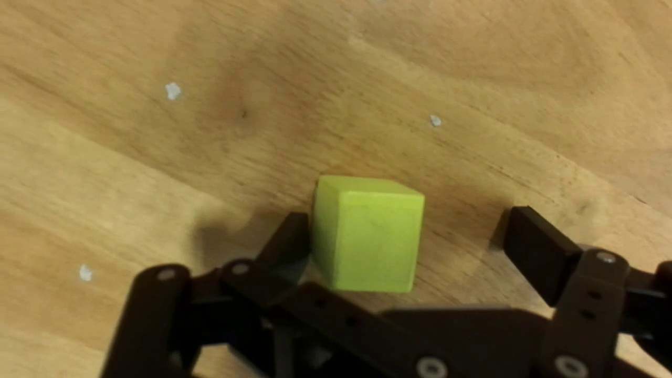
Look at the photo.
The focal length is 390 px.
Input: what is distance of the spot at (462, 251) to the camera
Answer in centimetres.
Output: 19.6 cm.
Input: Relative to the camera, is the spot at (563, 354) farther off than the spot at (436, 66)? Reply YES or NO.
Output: NO.
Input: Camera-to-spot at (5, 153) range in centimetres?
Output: 17.1 cm.
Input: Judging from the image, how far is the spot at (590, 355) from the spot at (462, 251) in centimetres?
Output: 12.7 cm.
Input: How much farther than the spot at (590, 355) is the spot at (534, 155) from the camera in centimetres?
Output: 12.0 cm.
